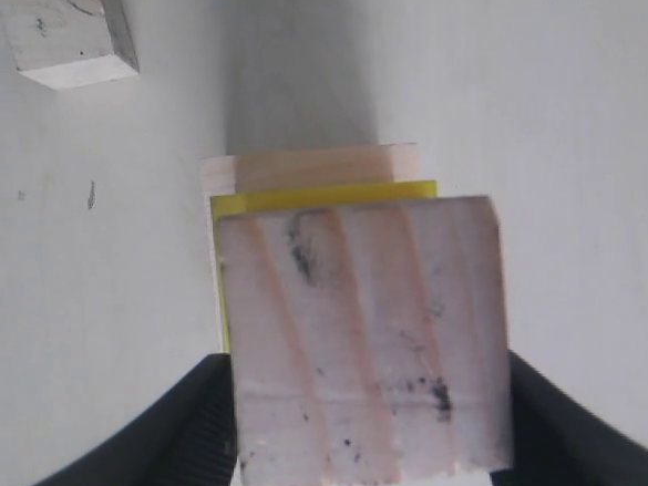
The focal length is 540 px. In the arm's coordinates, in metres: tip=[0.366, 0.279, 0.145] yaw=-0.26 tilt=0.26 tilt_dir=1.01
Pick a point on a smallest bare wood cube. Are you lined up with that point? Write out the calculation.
Smallest bare wood cube: at (65, 38)
Where the gripper would land: (360, 394)
Gap right in the image ≈ -0.117 m
Gap up in the image ≈ 0.105 m
Image right, in the arm's axes = (cos(yaw), sin(yaw)) = (cos(-0.26), sin(-0.26)) = (0.966, -0.257)
Image up, in the arm's axes = (-sin(yaw), cos(yaw)) = (0.257, 0.966)
Move = gap right · image right + gap up · image up = -0.117 · (0.966, -0.257) + 0.105 · (0.257, 0.966) = (-0.086, 0.131) m
Target = tip + move = (0.366, 0.279) + (-0.086, 0.131) = (0.280, 0.410) m
Length of the move = √((-0.086)² + 0.131²) = 0.157 m
Lined up (within 0.02 m)? 0.157 ≥ 0.02, so no
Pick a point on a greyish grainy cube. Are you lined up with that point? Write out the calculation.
Greyish grainy cube: at (366, 344)
Where the gripper would land: (360, 394)
Gap right in the image ≈ -0.001 m
Gap up in the image ≈ 0.016 m
Image right, in the arm's axes = (cos(yaw), sin(yaw)) = (cos(-0.26), sin(-0.26)) = (0.966, -0.257)
Image up, in the arm's axes = (-sin(yaw), cos(yaw)) = (0.257, 0.966)
Move = gap right · image right + gap up · image up = -0.001 · (0.966, -0.257) + 0.016 · (0.257, 0.966) = (0.003, 0.016) m
Target = tip + move = (0.366, 0.279) + (0.003, 0.016) = (0.369, 0.295) m
Length of the move = √(0.003² + 0.016²) = 0.016 m
Lined up (within 0.02 m)? 0.016 < 0.02, so yes
